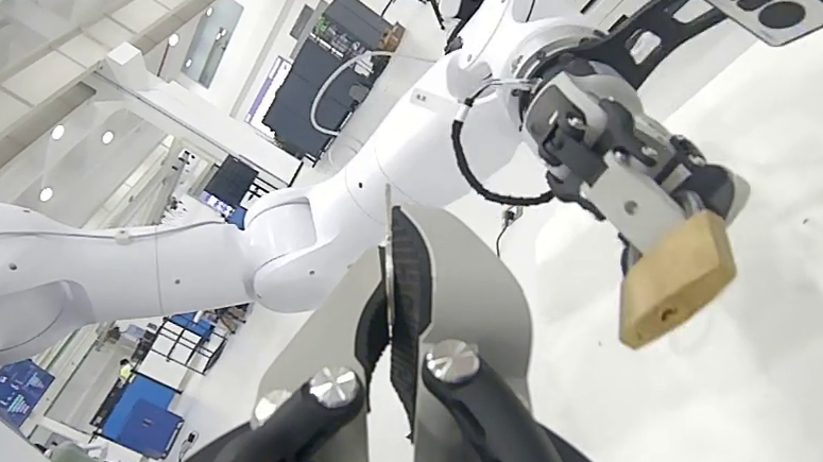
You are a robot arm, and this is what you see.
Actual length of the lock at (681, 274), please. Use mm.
47 millimeters
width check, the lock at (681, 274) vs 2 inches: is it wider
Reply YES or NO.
NO
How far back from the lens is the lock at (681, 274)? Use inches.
7 inches
